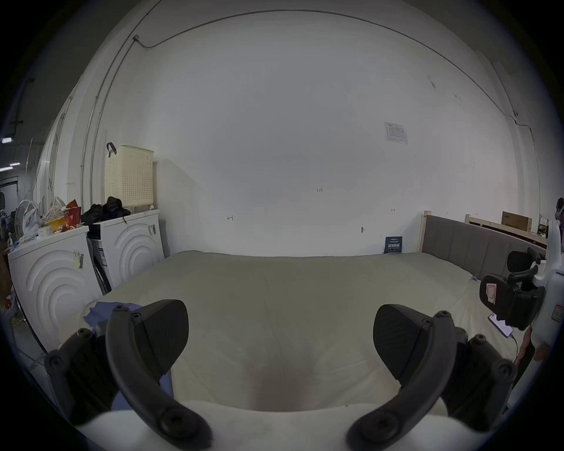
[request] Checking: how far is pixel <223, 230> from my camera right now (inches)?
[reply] 46.6 inches
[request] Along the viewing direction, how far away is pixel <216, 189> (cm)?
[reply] 113.4 centimeters
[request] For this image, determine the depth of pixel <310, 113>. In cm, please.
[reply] 101.3 centimeters
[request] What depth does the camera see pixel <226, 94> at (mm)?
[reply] 997 millimeters
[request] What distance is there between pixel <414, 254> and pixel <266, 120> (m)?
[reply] 1.496 meters
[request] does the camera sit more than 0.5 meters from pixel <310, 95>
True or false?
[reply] true
